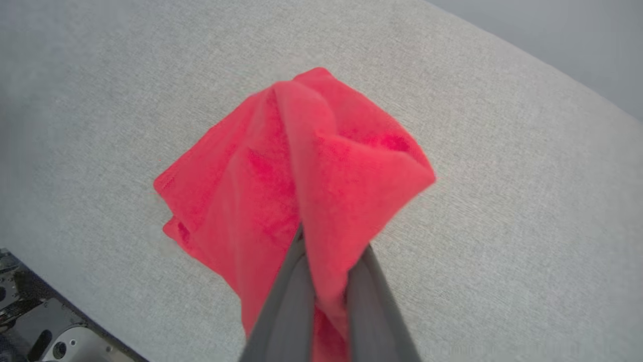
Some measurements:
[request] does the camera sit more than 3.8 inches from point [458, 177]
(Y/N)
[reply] Y
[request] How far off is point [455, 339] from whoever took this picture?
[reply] About 20 centimeters from the camera.
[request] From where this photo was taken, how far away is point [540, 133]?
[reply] It's about 25 centimeters away.
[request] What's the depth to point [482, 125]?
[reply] The camera is 24 centimeters from point [482, 125].
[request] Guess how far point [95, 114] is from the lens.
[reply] Its depth is about 23 centimeters.
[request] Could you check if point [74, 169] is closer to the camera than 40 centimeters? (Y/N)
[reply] Y
